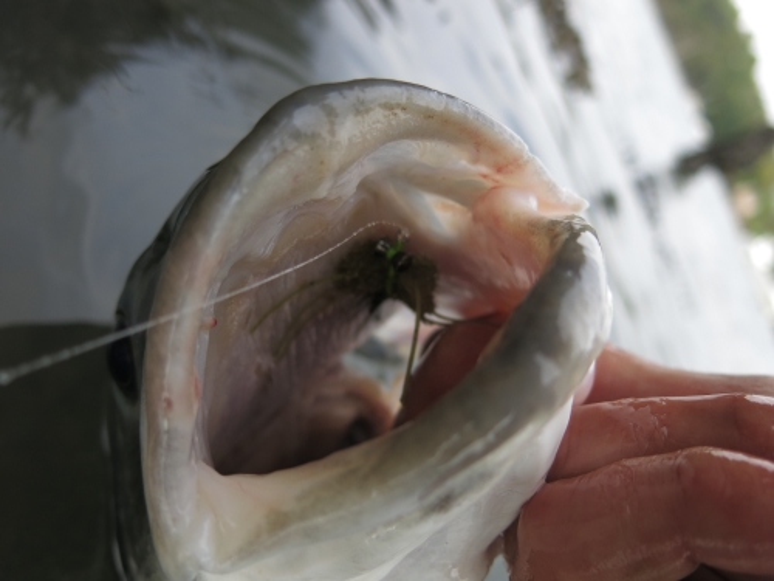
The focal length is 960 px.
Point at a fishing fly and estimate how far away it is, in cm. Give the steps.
Location: (367, 287)
Endpoints: (251, 327), (437, 267)
Apparent span = sqrt((437 - 251)**2 + (327 - 267)**2) = 195 px
Physical span ~ 4.2 cm
Distance from the camera = focal length * physical span / apparent span = 960 * 4.2 / 195 = 20.7 cm
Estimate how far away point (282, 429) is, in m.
0.207
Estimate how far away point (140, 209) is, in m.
0.262
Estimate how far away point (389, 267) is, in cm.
20.4
